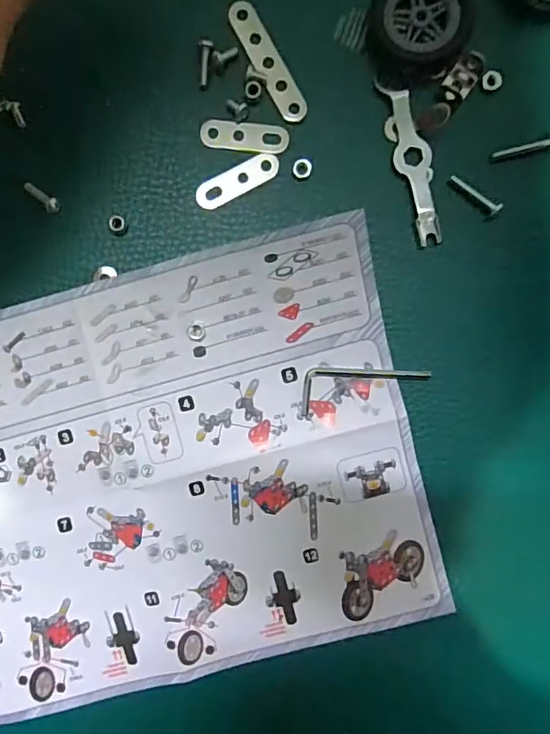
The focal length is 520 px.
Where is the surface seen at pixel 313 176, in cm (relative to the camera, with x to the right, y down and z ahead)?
(1.4, -7.3, 21.2)

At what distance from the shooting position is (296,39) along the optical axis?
0.689 feet

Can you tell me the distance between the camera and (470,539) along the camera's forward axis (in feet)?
0.718

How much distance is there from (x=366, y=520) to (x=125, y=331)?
12.5cm

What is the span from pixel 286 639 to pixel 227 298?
144mm

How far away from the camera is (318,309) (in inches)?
8.25

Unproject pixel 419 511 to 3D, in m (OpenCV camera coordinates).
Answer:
(0.058, 0.061, 0.216)

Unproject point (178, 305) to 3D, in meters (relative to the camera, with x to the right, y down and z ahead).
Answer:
(-0.039, -0.024, 0.208)

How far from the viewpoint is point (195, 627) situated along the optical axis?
209 mm

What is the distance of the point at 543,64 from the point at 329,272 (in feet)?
0.365

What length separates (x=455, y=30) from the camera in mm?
208

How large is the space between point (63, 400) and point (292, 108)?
0.480ft

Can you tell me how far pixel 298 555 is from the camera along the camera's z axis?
213mm

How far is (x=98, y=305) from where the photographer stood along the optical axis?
20.6 cm

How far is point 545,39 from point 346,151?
0.270ft

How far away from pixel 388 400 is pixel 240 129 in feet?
0.398

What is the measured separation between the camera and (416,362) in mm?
215

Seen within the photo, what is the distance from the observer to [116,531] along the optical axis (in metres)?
0.206
